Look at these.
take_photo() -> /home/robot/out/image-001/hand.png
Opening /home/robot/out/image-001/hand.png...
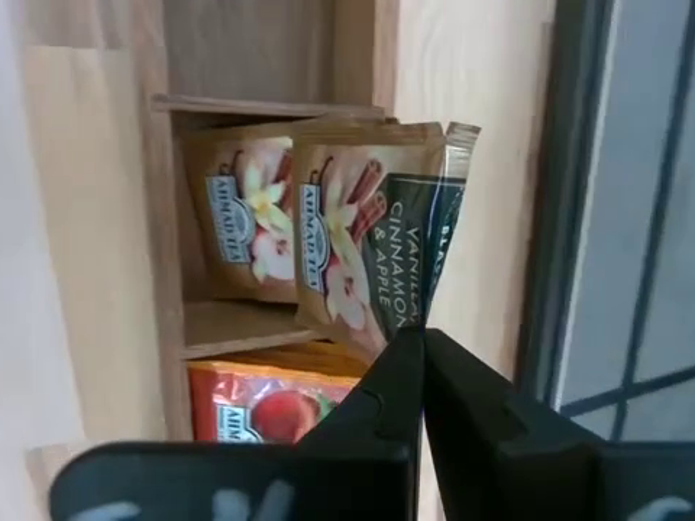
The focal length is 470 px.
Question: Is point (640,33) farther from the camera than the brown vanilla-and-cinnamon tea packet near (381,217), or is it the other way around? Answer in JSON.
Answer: {"answer": "point (640,33)"}

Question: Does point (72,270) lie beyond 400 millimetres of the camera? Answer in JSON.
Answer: {"answer": false}

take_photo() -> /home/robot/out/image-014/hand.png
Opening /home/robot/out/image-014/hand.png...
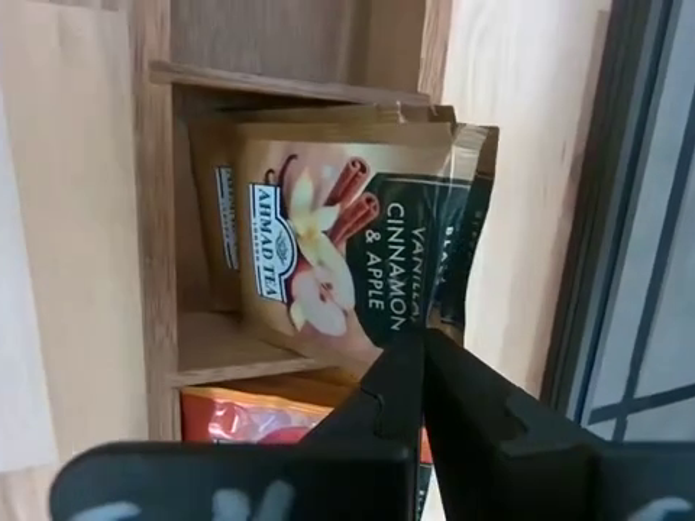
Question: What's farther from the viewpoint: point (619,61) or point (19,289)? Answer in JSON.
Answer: {"answer": "point (619,61)"}

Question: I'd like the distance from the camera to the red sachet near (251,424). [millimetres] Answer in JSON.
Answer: {"answer_mm": 139}

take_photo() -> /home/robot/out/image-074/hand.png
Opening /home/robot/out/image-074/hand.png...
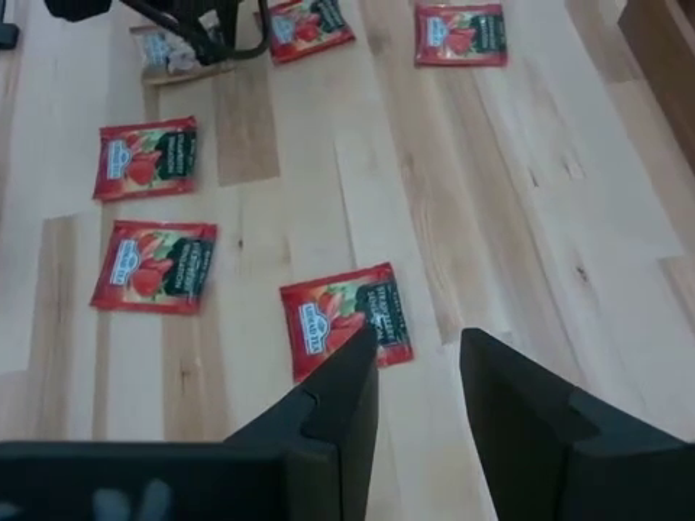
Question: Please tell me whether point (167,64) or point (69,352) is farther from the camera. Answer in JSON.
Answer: {"answer": "point (167,64)"}

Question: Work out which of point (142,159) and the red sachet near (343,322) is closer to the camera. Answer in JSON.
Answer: {"answer": "red sachet near (343,322)"}

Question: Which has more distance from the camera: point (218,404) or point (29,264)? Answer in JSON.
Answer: {"answer": "point (29,264)"}

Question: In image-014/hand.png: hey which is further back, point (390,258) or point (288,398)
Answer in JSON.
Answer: {"answer": "point (288,398)"}

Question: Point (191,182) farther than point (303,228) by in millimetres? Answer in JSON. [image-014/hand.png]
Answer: {"answer_mm": 28}

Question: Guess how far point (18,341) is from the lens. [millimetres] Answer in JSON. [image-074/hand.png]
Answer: {"answer_mm": 317}

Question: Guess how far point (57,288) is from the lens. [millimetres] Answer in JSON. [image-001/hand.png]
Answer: {"answer_mm": 179}

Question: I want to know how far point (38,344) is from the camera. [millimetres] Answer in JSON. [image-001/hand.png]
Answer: {"answer_mm": 182}

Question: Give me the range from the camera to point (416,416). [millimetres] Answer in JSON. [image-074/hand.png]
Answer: {"answer_mm": 276}

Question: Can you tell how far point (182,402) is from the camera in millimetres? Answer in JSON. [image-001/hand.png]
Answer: {"answer_mm": 160}

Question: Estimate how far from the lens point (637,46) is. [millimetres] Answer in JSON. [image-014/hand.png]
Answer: {"answer_mm": 199}

